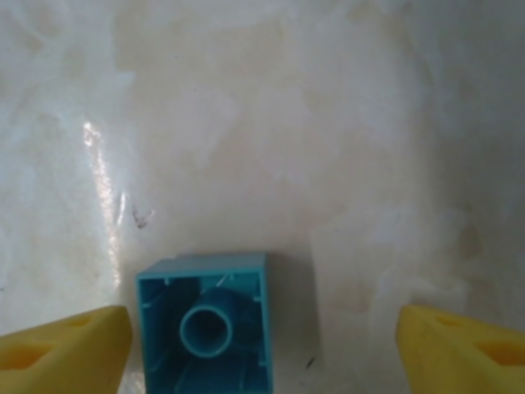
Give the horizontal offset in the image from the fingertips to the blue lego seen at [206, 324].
0.016 meters left
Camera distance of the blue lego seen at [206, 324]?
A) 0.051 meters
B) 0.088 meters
B) 0.088 meters
